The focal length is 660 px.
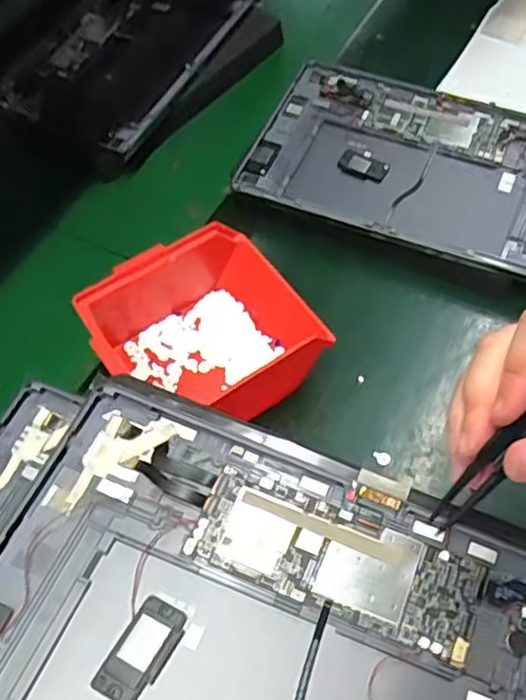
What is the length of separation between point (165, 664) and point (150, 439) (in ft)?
0.33

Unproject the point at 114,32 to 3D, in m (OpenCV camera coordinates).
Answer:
(-0.139, -0.299, 0.687)

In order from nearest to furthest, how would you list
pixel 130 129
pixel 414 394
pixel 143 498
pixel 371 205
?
pixel 143 498, pixel 414 394, pixel 371 205, pixel 130 129

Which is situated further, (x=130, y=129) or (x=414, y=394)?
(x=130, y=129)

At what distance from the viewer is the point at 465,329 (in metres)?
0.50

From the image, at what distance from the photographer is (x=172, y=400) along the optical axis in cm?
31.8

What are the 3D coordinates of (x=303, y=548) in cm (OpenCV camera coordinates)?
(1.7, 8.6, 27.8)

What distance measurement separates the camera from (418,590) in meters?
0.27

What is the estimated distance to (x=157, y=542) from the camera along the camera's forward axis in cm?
27.9

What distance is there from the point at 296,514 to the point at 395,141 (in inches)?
14.98

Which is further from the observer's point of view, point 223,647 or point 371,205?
point 371,205

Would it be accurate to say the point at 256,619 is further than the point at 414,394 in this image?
No

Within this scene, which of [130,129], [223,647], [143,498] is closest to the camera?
[223,647]

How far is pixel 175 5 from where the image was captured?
69.8 cm

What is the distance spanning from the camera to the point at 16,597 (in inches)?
10.41

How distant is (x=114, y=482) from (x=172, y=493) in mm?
26

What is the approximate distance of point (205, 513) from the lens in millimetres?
285

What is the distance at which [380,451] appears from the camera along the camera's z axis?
17.45 inches

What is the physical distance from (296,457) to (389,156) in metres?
0.33

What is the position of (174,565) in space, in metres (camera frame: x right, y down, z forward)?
(-0.037, 0.091, 0.273)

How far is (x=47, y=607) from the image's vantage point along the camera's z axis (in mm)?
262

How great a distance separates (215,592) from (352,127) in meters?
0.43

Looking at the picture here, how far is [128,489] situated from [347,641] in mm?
114
